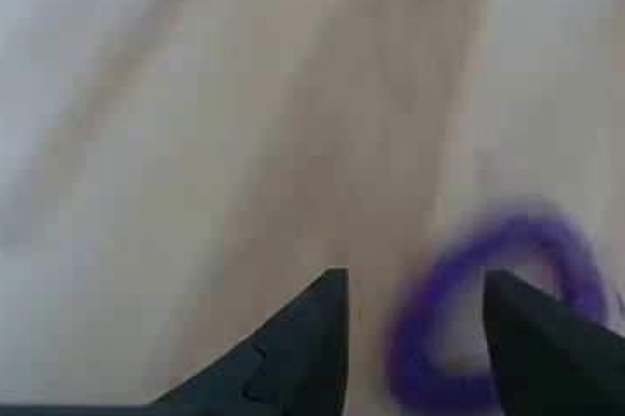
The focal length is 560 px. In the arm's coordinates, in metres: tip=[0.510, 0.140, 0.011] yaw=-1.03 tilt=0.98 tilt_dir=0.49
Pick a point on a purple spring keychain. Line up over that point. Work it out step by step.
Purple spring keychain: at (437, 394)
Where the gripper would land: (406, 329)
Error right in the image ≈ 0.006 m
Error up in the image ≈ -0.014 m
Image right, in the arm's axes = (cos(yaw), sin(yaw)) = (cos(-1.03), sin(-1.03)) = (0.515, -0.857)
Image up, in the arm's axes = (-sin(yaw), cos(yaw)) = (0.857, 0.515)
Move = error right × image right + error up × image up = 0.006 × (0.515, -0.857) + (-0.014) × (0.857, 0.515) = (-0.009, -0.012) m
Target = tip + move = (0.510, 0.140) + (-0.009, -0.012) = (0.501, 0.128) m
Distance to move = √((-0.009)² + (-0.012)²) = 0.015 m
Lined up already (within 0.02 m)? 0.015 < 0.02, so yes
